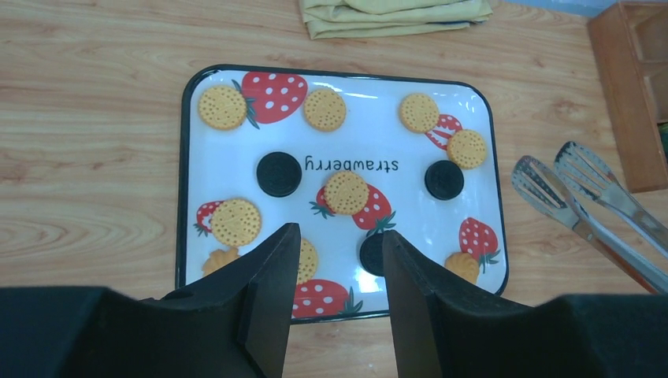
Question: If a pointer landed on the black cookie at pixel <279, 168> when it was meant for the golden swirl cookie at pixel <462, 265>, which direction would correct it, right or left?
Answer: right

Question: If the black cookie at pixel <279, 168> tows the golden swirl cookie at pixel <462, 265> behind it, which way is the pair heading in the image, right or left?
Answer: left

